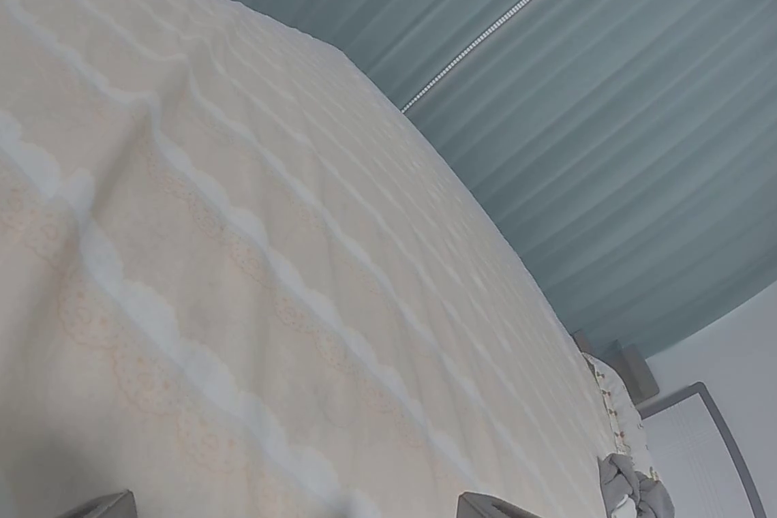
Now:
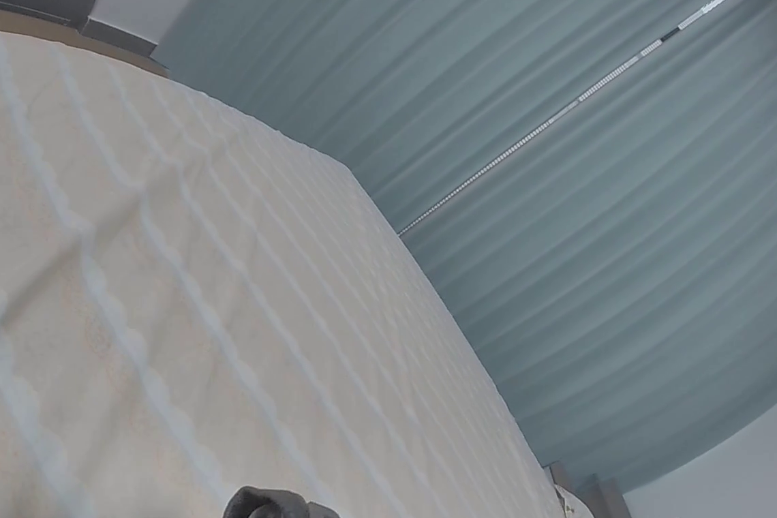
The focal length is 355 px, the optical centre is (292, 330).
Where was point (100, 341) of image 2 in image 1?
[211, 224]
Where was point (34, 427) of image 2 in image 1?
[178, 342]
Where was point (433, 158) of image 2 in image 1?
[426, 30]
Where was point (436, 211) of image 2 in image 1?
[437, 85]
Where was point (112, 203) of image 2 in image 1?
[158, 78]
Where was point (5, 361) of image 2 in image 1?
[109, 265]
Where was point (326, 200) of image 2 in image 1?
[339, 78]
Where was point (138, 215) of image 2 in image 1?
[189, 90]
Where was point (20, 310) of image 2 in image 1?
[106, 198]
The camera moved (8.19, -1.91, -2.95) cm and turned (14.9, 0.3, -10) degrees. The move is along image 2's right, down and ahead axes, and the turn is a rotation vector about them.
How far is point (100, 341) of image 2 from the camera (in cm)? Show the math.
Match in image 1: (211, 224)
Lens distortion: too large to triangulate
Depth by eye: about 19.8 cm
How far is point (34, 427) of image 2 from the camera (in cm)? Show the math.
Match in image 1: (178, 342)
Lens distortion: too large to triangulate
Depth by eye: about 14.6 cm
